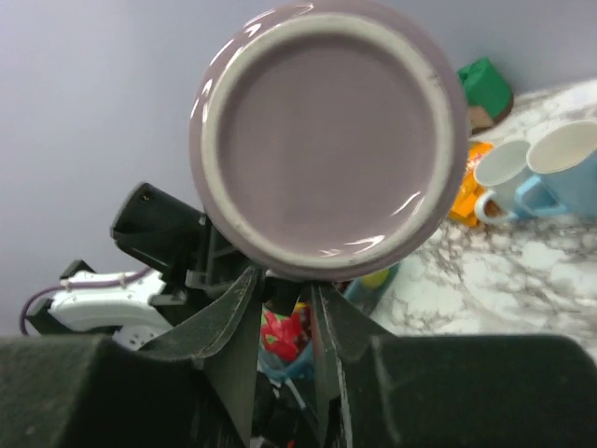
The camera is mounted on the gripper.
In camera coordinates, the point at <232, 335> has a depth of 8.7 cm.
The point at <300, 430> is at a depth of 60.1 cm.
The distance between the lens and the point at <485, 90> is 70.3 cm.
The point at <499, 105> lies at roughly 72.0 cm from the camera.
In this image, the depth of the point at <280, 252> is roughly 12.7 cm.
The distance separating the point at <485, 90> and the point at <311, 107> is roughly 71.4 cm.
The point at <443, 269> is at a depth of 60.8 cm.
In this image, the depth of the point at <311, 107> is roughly 12.4 cm.
